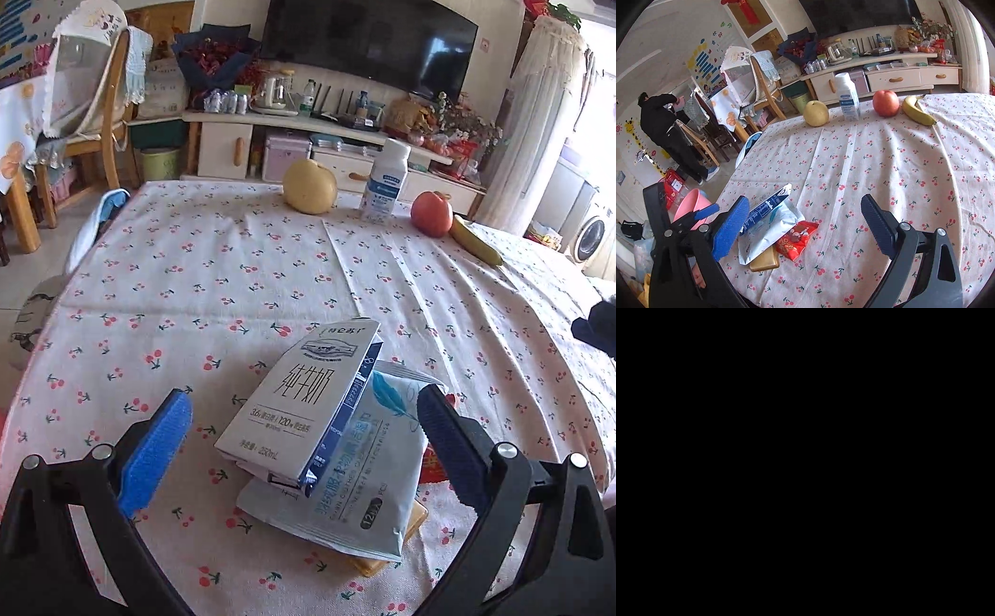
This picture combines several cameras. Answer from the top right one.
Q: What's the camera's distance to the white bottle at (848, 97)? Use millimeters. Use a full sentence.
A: Along the camera's viewing axis, the white bottle at (848, 97) is 352 millimeters out.
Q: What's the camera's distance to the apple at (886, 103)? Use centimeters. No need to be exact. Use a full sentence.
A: From where the picture was taken, the apple at (886, 103) is about 32 centimeters away.
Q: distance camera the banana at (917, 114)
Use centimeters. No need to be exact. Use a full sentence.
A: In this image, the depth of the banana at (917, 114) is roughly 27 centimeters.
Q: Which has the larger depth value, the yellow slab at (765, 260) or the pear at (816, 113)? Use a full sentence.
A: Between the yellow slab at (765, 260) and the pear at (816, 113), the object deeper in the scene is the pear.
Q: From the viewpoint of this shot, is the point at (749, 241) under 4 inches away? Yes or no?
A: no
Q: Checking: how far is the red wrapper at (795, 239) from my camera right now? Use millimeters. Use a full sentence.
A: From where the picture was taken, the red wrapper at (795, 239) is about 198 millimeters away.
